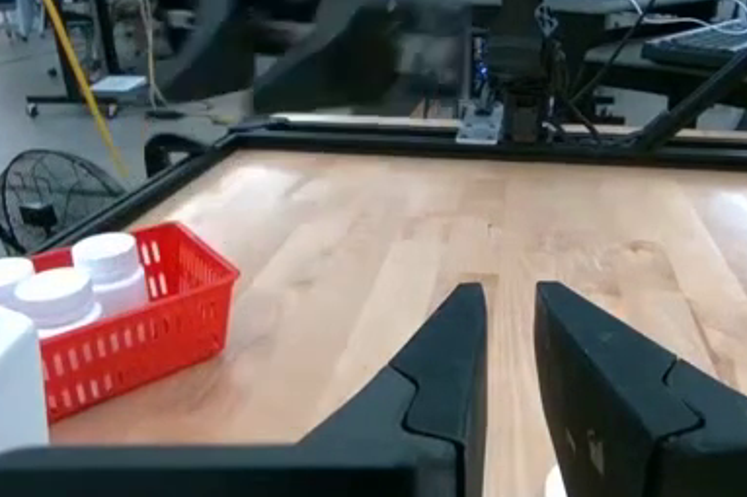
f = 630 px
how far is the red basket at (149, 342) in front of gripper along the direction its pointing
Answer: 22.1 cm
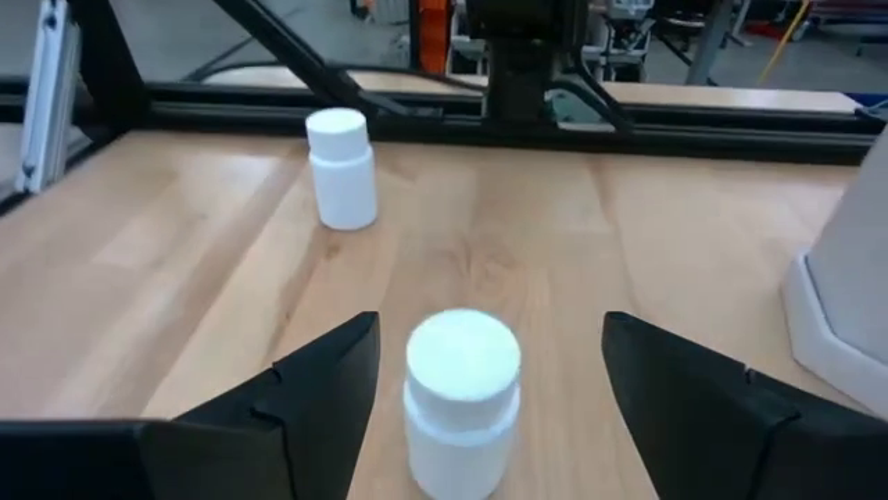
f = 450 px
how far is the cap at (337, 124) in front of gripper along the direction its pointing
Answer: 18.1 cm
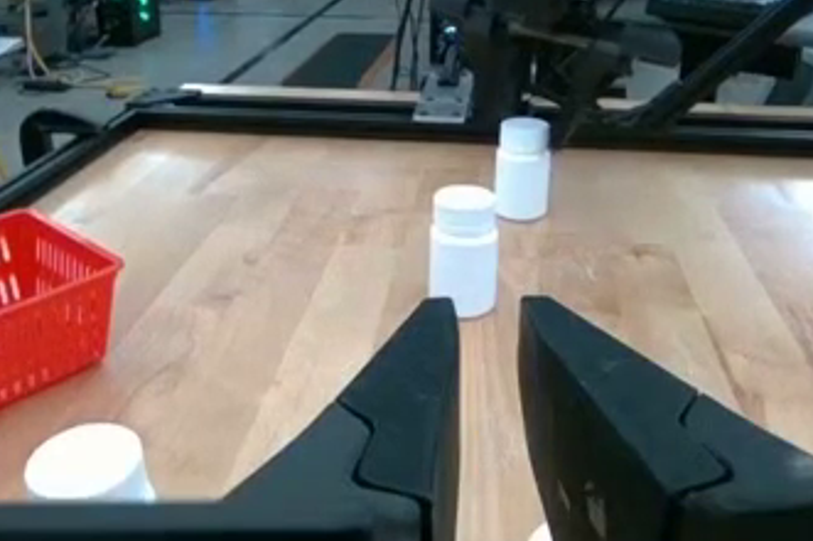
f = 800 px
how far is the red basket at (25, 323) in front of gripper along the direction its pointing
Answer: 24.2 cm
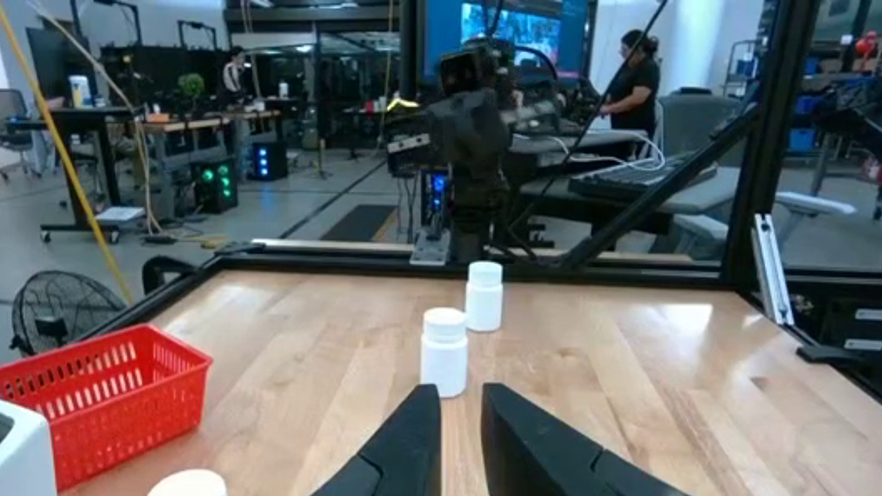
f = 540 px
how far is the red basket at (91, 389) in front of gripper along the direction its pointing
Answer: 27.8 cm
